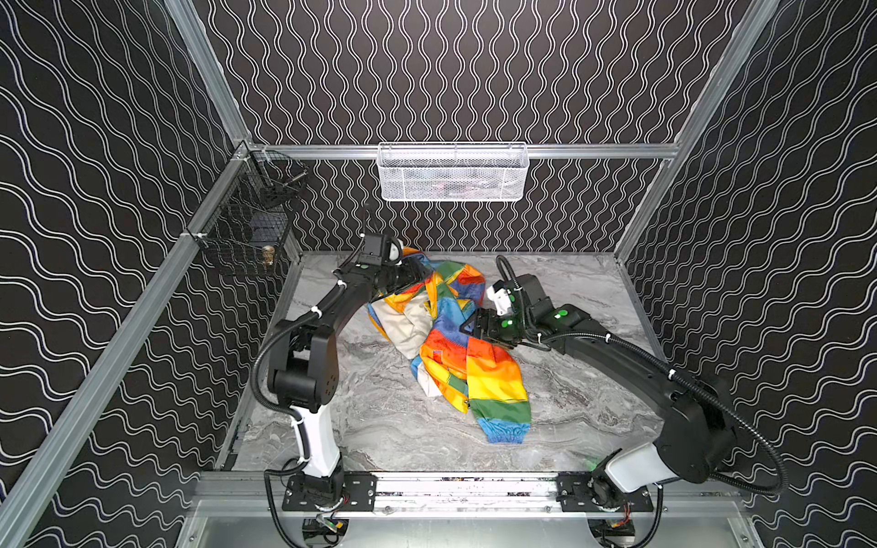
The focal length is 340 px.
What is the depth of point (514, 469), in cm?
79.0
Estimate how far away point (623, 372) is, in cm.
50.1
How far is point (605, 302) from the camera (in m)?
1.089
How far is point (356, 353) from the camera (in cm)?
97.6
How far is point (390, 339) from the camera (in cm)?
98.9
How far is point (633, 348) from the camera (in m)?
0.506
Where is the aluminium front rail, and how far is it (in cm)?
(426, 497), 76.2 cm
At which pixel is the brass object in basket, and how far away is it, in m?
(268, 250), 0.820 m
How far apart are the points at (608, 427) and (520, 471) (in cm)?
25.3
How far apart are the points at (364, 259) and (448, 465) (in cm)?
51.6
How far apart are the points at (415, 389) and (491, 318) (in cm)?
32.8
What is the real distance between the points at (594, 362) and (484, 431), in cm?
39.0
